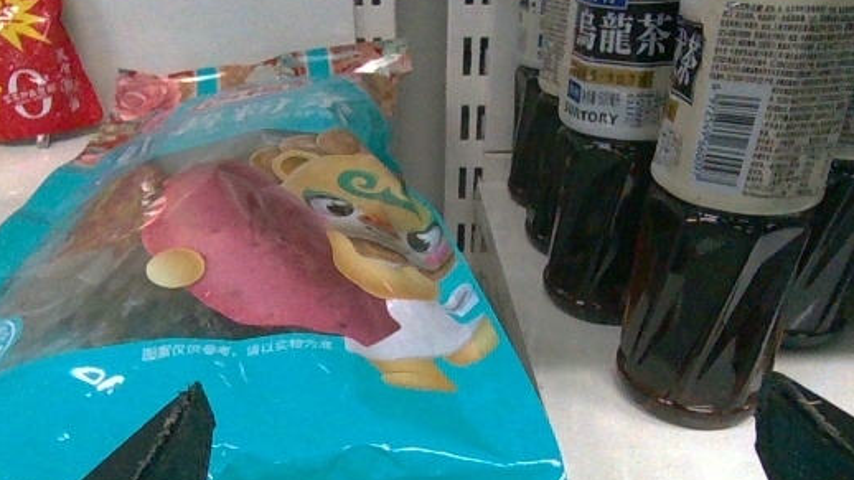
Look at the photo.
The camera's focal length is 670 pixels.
Input: How far in front of the tool tip does the teal snack bag seen at (208,353) sit along the tool axis, ignoring sideways offset?
Output: Roughly 3.1 inches ahead of the tips.
Input: Need the left-right offset of the teal snack bag seen at (208,353) wrt the fingertips.
Output: 2.8 inches to the left to line up with the teal snack bag seen at (208,353).
